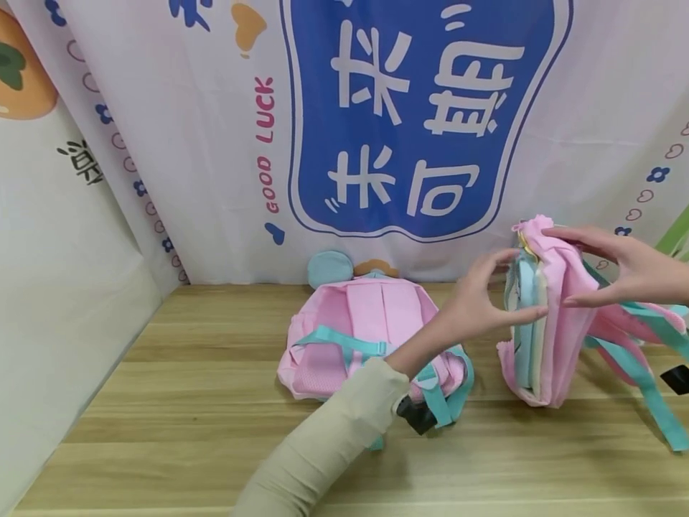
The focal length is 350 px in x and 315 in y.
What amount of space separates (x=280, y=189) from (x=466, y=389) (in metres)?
0.469

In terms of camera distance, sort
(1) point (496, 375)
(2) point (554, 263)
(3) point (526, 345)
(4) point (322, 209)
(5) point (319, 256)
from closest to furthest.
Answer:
(2) point (554, 263), (3) point (526, 345), (1) point (496, 375), (4) point (322, 209), (5) point (319, 256)

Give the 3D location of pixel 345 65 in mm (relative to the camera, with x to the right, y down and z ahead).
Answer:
(2, -297, 483)

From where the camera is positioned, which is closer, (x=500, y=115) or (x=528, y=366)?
(x=528, y=366)

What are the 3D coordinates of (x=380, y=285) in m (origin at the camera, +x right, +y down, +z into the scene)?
(0.071, 0.059, 0.679)

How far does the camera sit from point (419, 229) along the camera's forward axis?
67.1 centimetres

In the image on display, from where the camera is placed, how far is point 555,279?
1.206ft

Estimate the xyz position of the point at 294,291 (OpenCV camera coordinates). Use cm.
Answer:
(-10.3, 7.7, 75.0)

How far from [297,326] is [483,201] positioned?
425mm

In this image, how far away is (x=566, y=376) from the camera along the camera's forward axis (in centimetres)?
41.4

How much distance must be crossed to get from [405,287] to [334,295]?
5.48 inches

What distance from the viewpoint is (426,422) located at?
0.370 metres

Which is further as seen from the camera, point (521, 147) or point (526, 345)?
point (521, 147)

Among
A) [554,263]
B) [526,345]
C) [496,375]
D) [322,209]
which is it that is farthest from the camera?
[322,209]

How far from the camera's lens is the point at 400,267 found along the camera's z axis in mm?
744

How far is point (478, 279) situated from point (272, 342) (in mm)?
401

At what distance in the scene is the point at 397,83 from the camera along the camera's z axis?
46.3 cm

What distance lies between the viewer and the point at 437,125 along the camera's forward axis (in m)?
0.493

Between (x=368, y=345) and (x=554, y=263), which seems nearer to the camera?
(x=554, y=263)

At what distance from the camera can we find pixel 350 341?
0.501 metres

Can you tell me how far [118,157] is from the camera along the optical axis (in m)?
0.616

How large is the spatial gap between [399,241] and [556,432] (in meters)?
0.440

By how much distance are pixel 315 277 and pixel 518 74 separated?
516 mm
